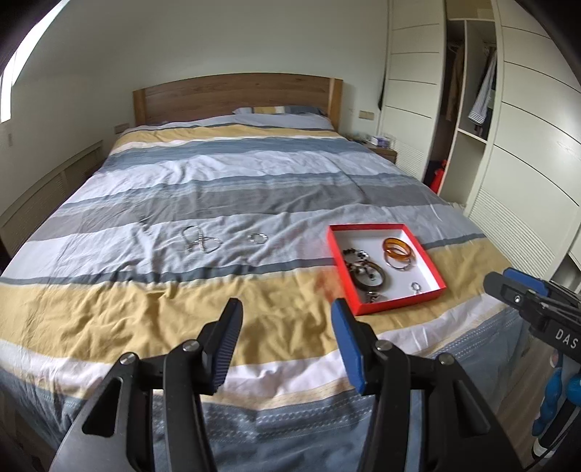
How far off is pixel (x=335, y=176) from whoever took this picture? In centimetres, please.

approximately 78.1 centimetres

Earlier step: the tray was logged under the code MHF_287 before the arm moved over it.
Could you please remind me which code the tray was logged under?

MHF_287

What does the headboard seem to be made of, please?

The headboard seems to be made of wood.

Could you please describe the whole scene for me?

A bedroom is seen with a large bed covered in grey, white and yellow stripes, and a red-rimmed tray holding bangle-like rings lies on it, with a few more loose items nearby. Dark gripper fingers reach in from the bottom, and another dark gripper or arm part shows at the right edge. A pale wardrobe with an open section of hanging clothes stands on the right.

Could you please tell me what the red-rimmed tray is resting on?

The red-rimmed tray is resting on the striped bedding of the bed.

